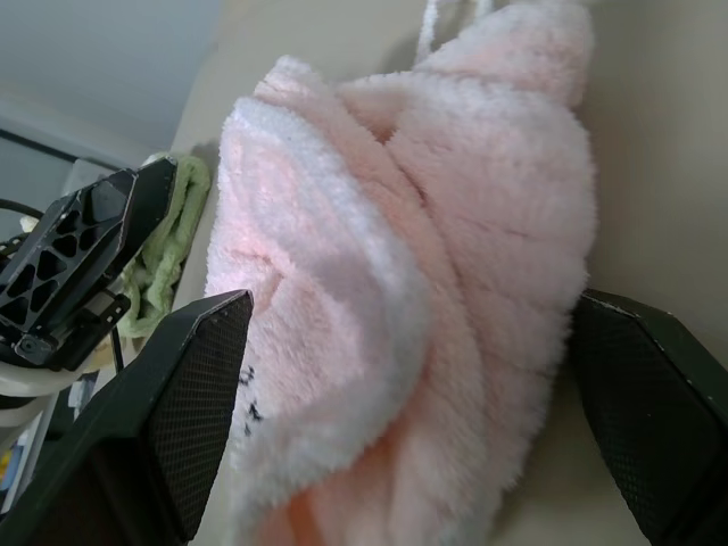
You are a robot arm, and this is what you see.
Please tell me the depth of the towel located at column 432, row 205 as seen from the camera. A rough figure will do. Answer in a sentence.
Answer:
By my estimate, the towel located at column 432, row 205 is 87 mm from the camera.
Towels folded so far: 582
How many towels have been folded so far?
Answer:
So far, 582 towels have been folded.
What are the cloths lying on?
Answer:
They are lying on a plain beige surface.
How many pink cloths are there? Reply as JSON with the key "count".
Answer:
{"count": 1}
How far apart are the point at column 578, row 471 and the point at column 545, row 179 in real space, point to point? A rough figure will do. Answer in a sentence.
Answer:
The straight-line distance between the point at column 578, row 471 and the point at column 545, row 179 is 54 mm.
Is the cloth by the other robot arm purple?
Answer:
No, the cloth by the other robot arm is green.
